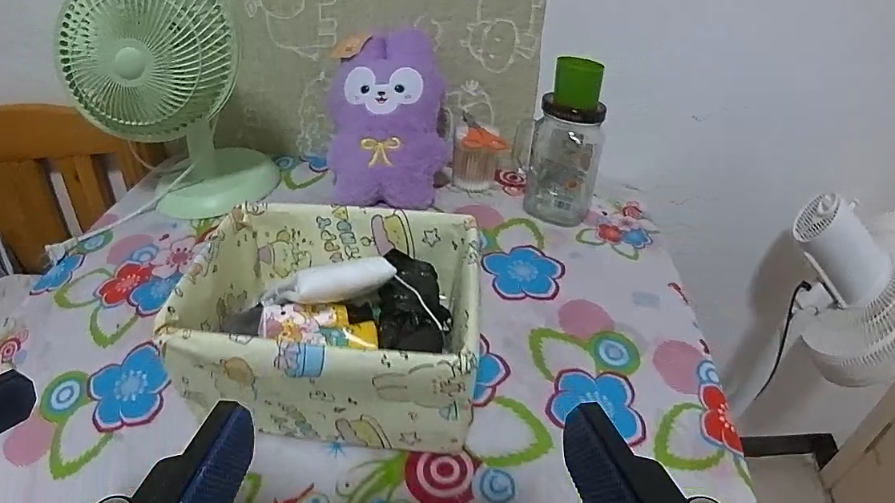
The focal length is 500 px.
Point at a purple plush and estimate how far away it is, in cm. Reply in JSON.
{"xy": [386, 94], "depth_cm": 53.6}
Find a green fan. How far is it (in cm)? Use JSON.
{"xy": [146, 39], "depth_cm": 38.9}
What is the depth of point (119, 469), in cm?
29.6
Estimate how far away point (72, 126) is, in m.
0.660
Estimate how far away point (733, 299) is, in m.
0.745
